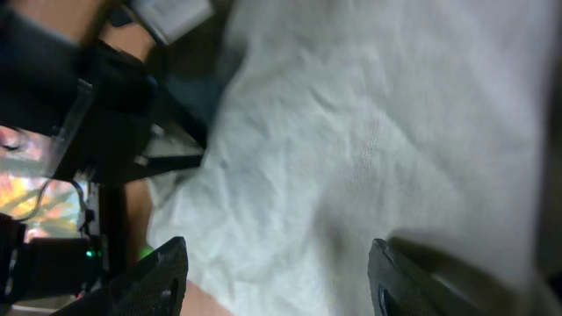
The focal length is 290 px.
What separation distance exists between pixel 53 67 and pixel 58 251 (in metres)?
0.26

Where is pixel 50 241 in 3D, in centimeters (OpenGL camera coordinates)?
(-25.3, -9.5, -31.3)

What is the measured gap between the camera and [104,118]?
0.454 feet

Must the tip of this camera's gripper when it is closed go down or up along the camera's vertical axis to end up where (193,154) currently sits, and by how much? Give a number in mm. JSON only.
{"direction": "up", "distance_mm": 37}

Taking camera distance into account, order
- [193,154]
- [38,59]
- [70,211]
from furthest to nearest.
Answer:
[70,211], [193,154], [38,59]

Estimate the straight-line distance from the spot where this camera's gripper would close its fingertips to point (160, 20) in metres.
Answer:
0.14

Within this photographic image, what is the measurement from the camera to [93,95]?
0.13 m

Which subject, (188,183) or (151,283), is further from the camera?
(188,183)

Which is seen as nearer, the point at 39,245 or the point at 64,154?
the point at 64,154

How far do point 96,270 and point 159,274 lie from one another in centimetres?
31.8

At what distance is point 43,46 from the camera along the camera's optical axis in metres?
0.14

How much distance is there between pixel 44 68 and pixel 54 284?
268 mm

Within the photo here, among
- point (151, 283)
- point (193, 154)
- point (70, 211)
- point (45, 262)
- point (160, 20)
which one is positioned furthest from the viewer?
point (70, 211)

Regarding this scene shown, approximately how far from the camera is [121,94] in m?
0.14

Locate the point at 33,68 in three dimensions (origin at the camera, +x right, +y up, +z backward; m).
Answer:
(-0.114, 0.042, -0.132)

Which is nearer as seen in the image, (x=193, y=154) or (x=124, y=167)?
(x=124, y=167)

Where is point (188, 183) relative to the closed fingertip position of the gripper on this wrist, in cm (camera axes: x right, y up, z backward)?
(-6.7, 1.5, -11.8)

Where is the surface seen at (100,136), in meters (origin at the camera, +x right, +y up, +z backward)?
(-0.089, 0.010, -0.141)

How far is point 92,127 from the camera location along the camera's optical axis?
5.38 inches

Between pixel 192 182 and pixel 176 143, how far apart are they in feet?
0.12

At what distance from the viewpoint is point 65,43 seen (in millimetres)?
145

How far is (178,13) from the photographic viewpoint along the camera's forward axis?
0.16 m

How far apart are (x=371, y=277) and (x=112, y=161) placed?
0.14 meters

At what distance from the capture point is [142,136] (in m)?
0.16

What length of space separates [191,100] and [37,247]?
10.29 inches

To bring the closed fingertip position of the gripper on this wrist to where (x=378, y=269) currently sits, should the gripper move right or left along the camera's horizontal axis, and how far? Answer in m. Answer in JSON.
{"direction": "right", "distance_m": 0.031}

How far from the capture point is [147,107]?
153 mm
